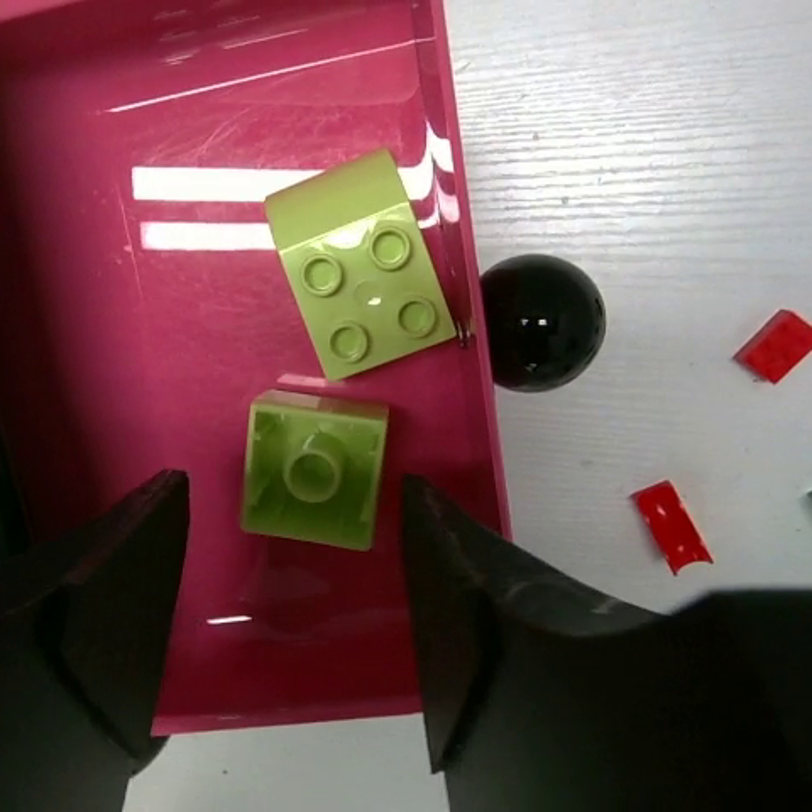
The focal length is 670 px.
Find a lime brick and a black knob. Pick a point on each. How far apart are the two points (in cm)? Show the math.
Lime brick: at (345, 229), depth ≈ 14.5 cm
Black knob: at (543, 305), depth ≈ 13.6 cm
Gap in the image plane ≈ 4.4 cm
Depth gap = 14.5 - 13.6 = 0.9 cm
Straight-line distance = √(gap in the image plane² + depth gap²) = √(4.4² + 0.9²) = 4.5 cm
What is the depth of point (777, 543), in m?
0.270
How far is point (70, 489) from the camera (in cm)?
17.1
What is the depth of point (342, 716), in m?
0.157
